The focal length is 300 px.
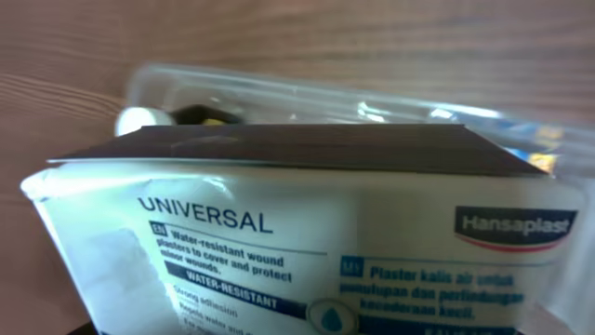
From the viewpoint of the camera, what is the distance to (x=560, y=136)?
22.6 cm

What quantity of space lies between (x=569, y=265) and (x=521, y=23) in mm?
189

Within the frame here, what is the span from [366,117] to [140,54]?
26.7 centimetres

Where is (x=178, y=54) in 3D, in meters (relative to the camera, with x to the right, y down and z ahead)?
(-0.128, -0.122, 0.329)

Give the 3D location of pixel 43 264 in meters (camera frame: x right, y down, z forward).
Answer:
(-0.335, 0.131, 0.398)

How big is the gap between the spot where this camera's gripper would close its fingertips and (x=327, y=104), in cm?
20.9

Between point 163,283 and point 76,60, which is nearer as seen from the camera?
point 163,283

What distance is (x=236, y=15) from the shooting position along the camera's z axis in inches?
12.10

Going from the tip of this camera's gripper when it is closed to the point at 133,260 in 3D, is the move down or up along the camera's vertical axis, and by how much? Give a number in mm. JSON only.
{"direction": "up", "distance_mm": 16}

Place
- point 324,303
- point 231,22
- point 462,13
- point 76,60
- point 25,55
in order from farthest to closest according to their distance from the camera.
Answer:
point 25,55 → point 76,60 → point 231,22 → point 462,13 → point 324,303

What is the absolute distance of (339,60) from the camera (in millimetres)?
276

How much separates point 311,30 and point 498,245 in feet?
0.913

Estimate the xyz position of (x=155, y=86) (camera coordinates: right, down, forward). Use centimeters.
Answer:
(-15.7, -9.0, 33.9)

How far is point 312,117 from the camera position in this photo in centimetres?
28.4

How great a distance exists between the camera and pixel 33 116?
40.0 centimetres

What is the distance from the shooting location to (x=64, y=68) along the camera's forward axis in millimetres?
382

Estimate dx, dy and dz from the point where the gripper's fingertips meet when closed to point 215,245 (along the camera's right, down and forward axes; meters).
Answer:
(-0.014, -0.021, -0.042)

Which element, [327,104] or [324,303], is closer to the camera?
[324,303]

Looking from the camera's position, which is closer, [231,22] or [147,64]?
[231,22]

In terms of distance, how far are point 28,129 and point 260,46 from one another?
34.9cm

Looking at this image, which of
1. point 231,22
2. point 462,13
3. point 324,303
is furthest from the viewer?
point 231,22

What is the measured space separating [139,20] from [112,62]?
6.1cm

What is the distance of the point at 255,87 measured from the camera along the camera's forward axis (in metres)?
0.302

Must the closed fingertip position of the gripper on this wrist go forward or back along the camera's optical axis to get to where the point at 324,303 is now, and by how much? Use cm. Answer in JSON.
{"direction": "back", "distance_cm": 4.2}

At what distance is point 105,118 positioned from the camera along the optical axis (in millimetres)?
362

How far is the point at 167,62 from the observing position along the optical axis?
333 millimetres

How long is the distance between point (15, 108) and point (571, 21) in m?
0.620
